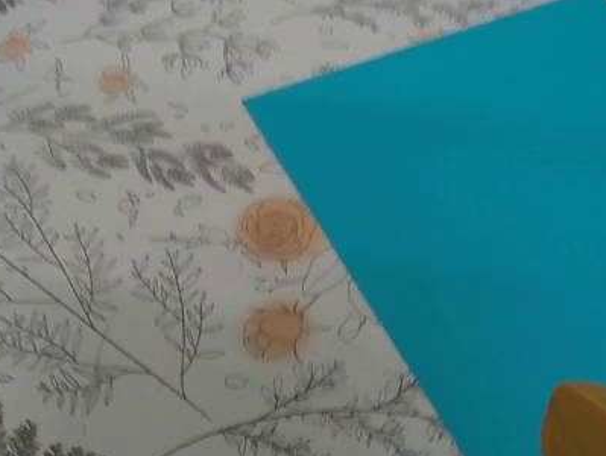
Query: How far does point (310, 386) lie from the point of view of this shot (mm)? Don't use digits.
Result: one hundred eighty-seven millimetres
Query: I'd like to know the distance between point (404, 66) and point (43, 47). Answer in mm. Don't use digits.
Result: one hundred sixty-nine millimetres
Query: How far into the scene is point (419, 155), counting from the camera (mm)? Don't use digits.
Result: two hundred forty-three millimetres
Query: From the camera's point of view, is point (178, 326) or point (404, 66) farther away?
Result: point (404, 66)
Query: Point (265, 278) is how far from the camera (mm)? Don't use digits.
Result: two hundred seven millimetres
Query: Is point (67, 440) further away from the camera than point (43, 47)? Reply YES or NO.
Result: NO
